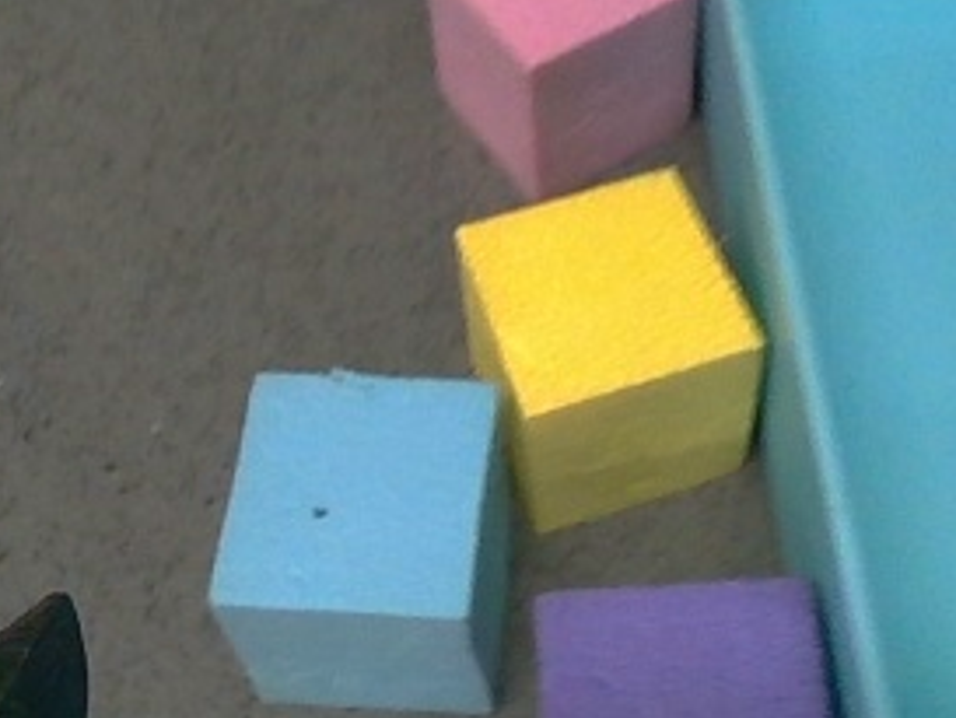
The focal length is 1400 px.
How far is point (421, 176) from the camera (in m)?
0.442
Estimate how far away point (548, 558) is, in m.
0.365
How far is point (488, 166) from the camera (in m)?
0.443
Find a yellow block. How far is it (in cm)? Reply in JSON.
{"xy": [611, 323], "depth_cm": 33.1}
